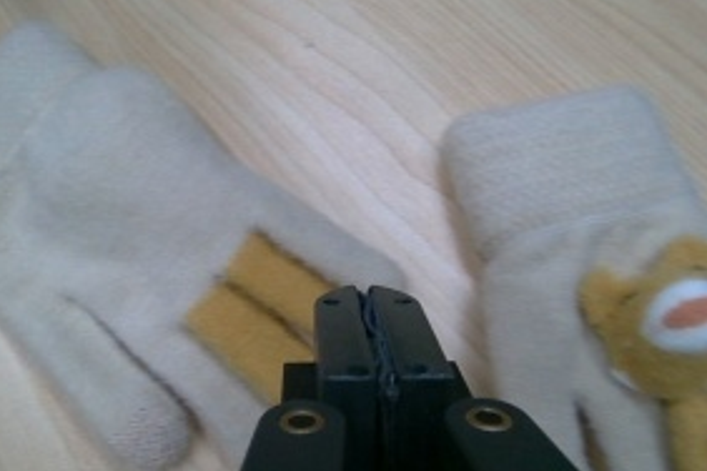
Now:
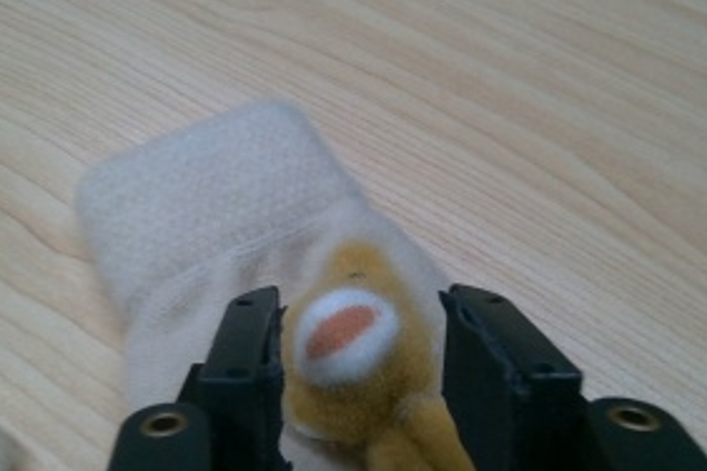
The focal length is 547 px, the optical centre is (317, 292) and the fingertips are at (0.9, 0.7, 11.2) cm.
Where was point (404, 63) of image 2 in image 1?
out of view
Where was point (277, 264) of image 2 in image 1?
[620, 238]
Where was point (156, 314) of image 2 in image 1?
[517, 255]
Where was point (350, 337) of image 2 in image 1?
[702, 320]
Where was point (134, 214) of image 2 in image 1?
[506, 166]
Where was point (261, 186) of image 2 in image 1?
[619, 169]
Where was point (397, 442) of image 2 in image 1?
[703, 408]
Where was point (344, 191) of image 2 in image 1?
[685, 189]
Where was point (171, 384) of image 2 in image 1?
[528, 313]
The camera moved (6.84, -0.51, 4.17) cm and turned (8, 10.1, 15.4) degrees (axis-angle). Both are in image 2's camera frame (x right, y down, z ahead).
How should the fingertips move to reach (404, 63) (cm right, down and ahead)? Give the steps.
In image 1: out of view, so can't triangulate
Depth ≈ 20.4 cm
Right of the camera = (x − centre x) × depth / focal length = (404 − 317) × 20.4 / 547 = 3.2 cm
Down from the camera = (y − centre y) × depth / focal length = (63 − 292) × 20.4 / 547 = -8.5 cm
From the fingertips = (right, down, depth) − fingertips = (3.2, -8.5, 20.4) − (0.9, 0.7, 11.2) = (2.3, -9.2, 9.2) cm
Between the fingers? no
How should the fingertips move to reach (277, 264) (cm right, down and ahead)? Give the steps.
In image 1: (620, 238)
Lens distortion: small
Without the rotation = (620, 238) rotated by (-8, -10.1, -15.4) degrees = (489, 255)
Parallax in x = 489 − 277 = 212 px
Pixels from centre = 489 − 317 = 172 px
Depth = (focal length × move right − pixels from centre × move ahead) / parallax = (547 × 6.84 − 172 × 4.17) / 212 = (3741.48 − 717.24) / 212 = 3024.24 / 212 = 14.3 cm
Right of the camera = (x − centre x) × depth / focal length = (277 − 317) × 14.3 / 547 = -1.0 cm
Down from the camera = (y − centre y) × depth / focal length = (264 − 292) × 14.3 / 547 = -0.7 cm
From the fingertips = (right, down, depth) − fingertips = (-1.0, -0.7, 14.3) − (0.9, 0.7, 11.2) = (-1.9, -1.4, 3.1) cm
Between the fingers? no
